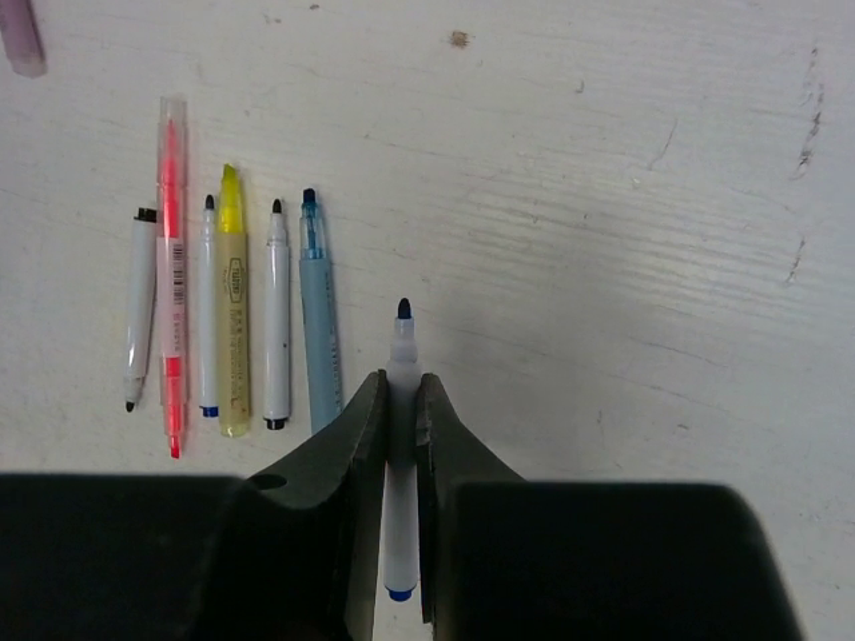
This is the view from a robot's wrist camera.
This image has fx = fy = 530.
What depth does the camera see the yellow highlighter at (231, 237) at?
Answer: 19.8 centimetres
